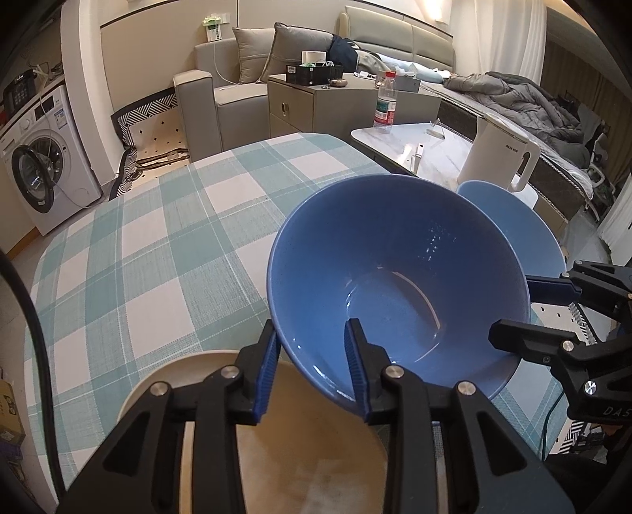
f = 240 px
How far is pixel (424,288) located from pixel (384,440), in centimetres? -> 13.4cm
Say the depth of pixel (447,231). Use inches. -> 7.0in
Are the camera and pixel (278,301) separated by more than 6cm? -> yes
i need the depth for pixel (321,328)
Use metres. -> 0.156m
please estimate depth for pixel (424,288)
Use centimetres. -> 19.4cm
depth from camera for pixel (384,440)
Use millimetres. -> 151mm
